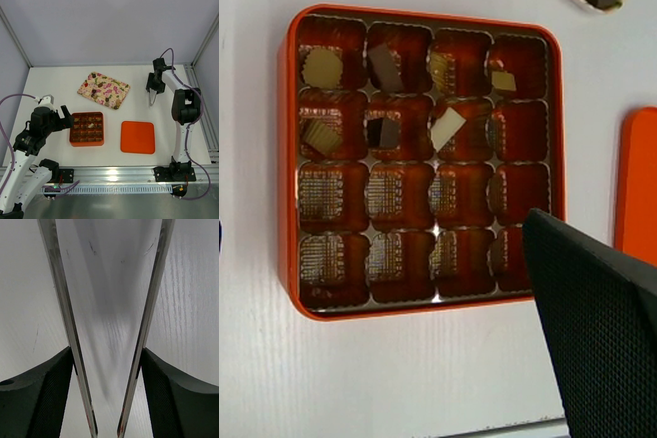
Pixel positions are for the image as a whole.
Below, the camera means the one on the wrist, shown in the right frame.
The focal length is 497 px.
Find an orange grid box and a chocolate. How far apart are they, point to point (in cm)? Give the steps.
Orange grid box: pixel (282, 161), depth ≈ 29.8 cm
Chocolate: pixel (446, 125), depth ≈ 34.1 cm
Difference across the image ≈ 10.7 cm
Depth difference = 34.1 - 29.8 = 4.3 cm
Total distance = √(difference across the image² + depth difference²) = √(10.7² + 4.3²) = 11.5 cm
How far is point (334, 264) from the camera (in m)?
0.325
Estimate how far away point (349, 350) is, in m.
0.339
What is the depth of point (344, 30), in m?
0.308
